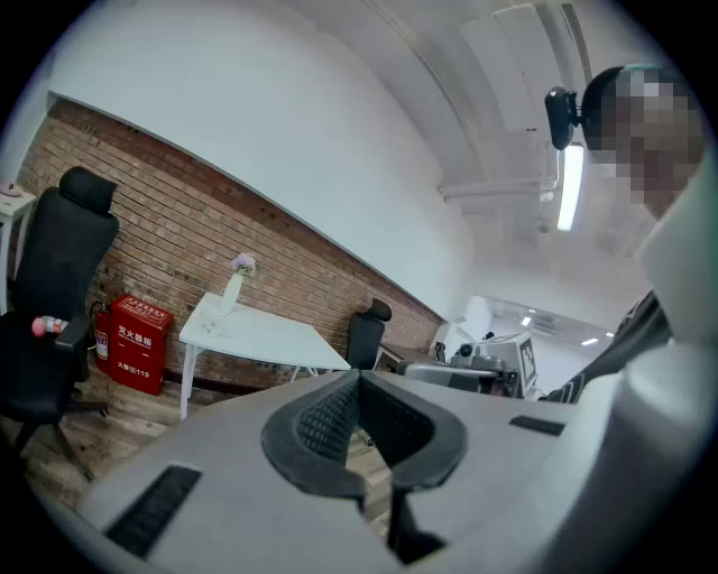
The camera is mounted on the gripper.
Looking at the surface at (300,401) and the surface at (406,167), the camera sits closer to the surface at (300,401).
The vector from the surface at (470,395) to the surface at (504,221) has a length of 344 cm.
From where the picture was taken, the surface at (475,311) is about 368 cm away.
As the crow flies, the surface at (406,167) to the surface at (405,141) is 30 cm.
The actual distance between the surface at (451,178) and the surface at (475,311) is close to 312 cm.
The nearer to the camera, of the surface at (470,395) and the surface at (451,178), is the surface at (470,395).
